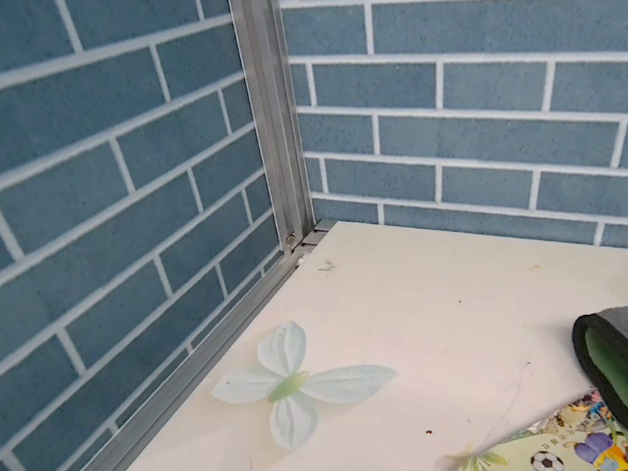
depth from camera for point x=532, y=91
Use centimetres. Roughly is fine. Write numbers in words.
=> forty centimetres
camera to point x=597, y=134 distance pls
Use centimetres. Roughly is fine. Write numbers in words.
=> thirty-eight centimetres
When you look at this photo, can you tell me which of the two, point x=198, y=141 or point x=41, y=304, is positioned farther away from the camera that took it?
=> point x=198, y=141
